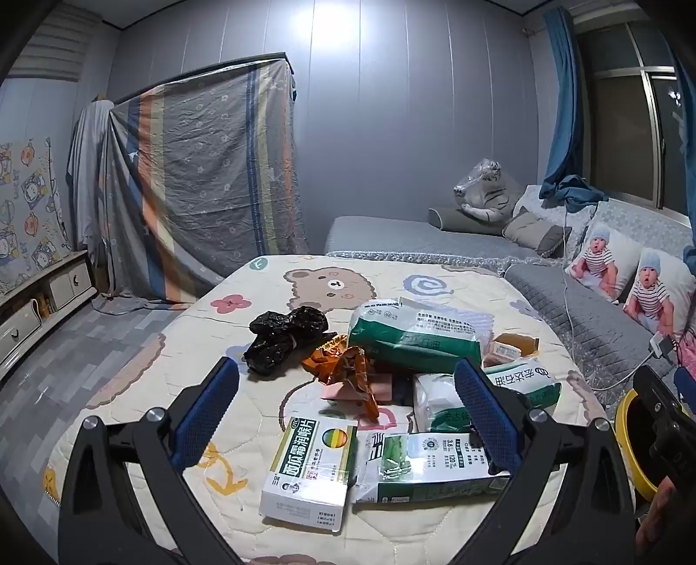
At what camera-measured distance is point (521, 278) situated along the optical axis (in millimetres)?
1098

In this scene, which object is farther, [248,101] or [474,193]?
[474,193]

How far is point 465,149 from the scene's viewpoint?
191.9cm

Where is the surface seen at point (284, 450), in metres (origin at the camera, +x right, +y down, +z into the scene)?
(-0.056, 0.148, 0.196)

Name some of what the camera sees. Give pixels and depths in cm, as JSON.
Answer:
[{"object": "table", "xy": [130, 370], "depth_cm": 28.9}, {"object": "green-and-white lozenge box", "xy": [311, 469], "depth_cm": 18.0}, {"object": "crumpled black plastic bag", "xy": [283, 339], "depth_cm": 34.1}, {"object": "orange foil wrapper", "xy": [343, 373], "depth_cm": 26.8}]

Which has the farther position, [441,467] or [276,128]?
[276,128]

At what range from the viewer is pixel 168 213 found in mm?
1489

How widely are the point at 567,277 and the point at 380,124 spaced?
1712 mm

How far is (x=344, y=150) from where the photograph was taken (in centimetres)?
192.2

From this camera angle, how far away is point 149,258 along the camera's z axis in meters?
1.591

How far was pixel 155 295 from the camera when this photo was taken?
1648 millimetres

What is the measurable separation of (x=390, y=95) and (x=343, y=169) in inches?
29.71

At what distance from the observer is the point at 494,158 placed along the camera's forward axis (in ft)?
6.377

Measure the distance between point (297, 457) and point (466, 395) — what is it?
17.1 cm

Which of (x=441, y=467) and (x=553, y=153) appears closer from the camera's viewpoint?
(x=441, y=467)

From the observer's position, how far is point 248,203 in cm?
152.5

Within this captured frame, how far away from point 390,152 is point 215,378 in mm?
2169

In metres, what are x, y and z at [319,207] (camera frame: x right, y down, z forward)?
(-0.234, -0.600, 2.096)
